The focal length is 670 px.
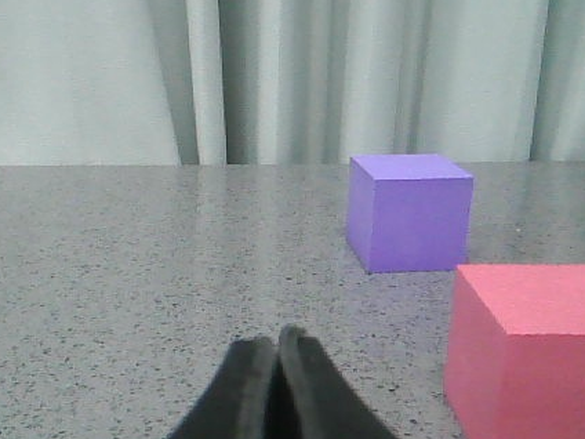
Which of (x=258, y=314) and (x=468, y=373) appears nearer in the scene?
(x=468, y=373)

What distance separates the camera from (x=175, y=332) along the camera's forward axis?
33.8 centimetres

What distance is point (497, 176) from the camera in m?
0.633

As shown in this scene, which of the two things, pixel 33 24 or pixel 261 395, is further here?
pixel 33 24

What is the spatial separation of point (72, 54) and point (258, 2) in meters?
0.176

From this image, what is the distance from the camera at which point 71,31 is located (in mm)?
599

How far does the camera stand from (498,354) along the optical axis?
0.760 ft

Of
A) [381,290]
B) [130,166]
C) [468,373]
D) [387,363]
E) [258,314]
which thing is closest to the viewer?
[468,373]

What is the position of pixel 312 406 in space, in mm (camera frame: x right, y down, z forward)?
(3, 25, 92)

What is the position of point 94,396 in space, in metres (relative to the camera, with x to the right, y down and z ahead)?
(-0.084, 0.075, 0.283)

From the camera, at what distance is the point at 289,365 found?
10.9cm

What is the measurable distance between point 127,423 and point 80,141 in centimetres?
42.1

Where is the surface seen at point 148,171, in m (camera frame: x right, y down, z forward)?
(-0.134, -0.044, 0.623)

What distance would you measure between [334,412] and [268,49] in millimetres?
576

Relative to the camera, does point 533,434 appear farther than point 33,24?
No

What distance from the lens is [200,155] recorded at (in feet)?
2.160

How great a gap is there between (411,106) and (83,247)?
394mm

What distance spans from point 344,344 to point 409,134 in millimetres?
424

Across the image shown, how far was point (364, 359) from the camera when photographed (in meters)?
0.317

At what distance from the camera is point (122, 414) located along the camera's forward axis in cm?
27.2

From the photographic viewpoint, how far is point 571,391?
0.759 ft

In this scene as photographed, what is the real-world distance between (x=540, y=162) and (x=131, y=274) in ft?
1.494

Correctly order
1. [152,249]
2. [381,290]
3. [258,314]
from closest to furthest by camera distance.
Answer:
[258,314] < [381,290] < [152,249]
